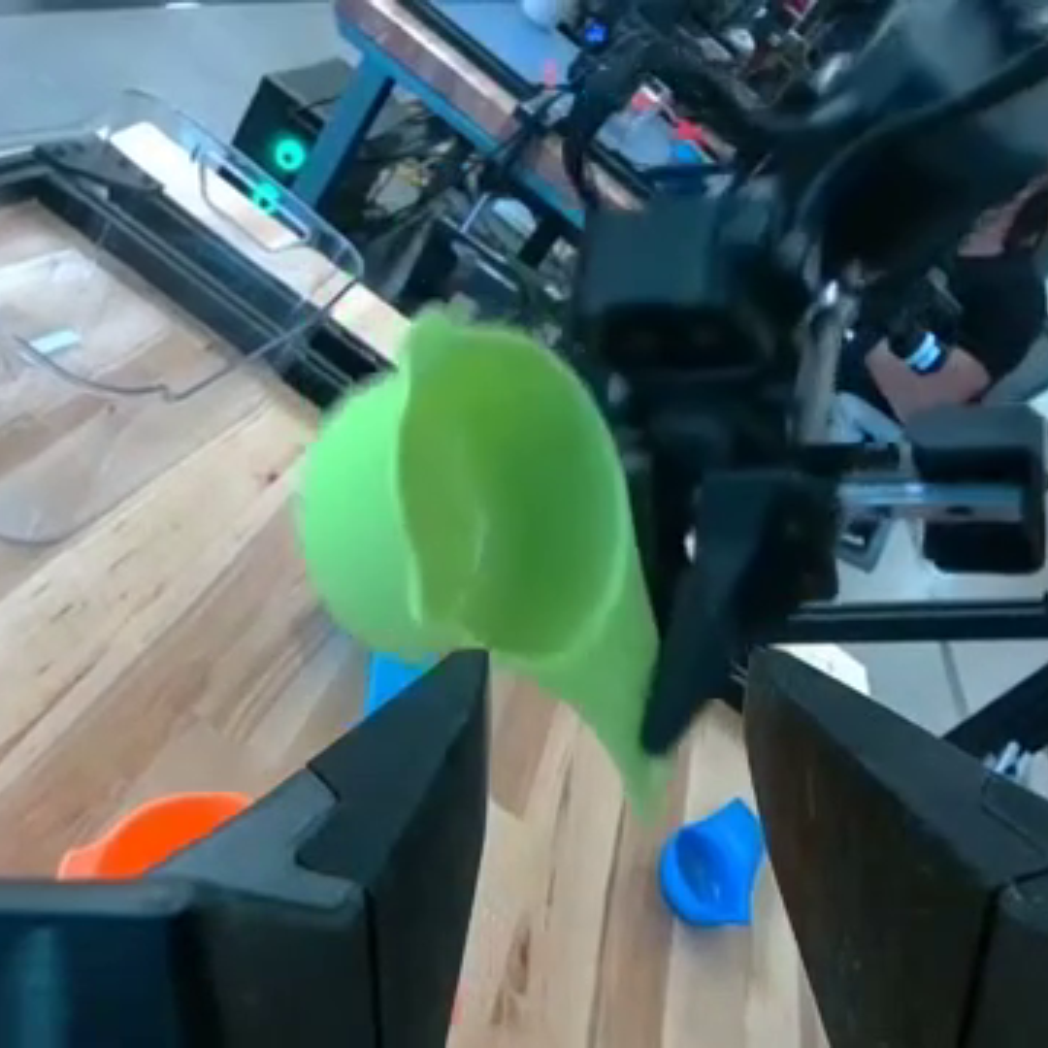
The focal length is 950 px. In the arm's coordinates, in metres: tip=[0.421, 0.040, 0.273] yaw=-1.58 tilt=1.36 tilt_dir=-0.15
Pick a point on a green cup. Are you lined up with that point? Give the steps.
Green cup: pixel (464, 493)
Going straight down, the gripper lands: below the image
Offset right in the image ~ -0.007 m
Offset up in the image ~ 0.087 m
Image right, in the arm's axes = (cos(yaw), sin(yaw)) = (cos(-1.58), sin(-1.58)) = (-0.009, -1.000)
Image up, in the arm's axes = (-sin(yaw), cos(yaw)) = (1.000, -0.009)
Move = offset right * image right + offset up * image up = -0.007 * (-0.009, -1.000) + 0.087 * (1.000, -0.009) = (0.087, 0.006) m
Target = tip + move = (0.421, 0.040) + (0.087, 0.006) = (0.508, 0.046) m
Length of the move = sqrt(0.087**2 + 0.006**2) = 0.087 m
Lined up (within 0.02 m)? 0.087 >= 0.02, so no
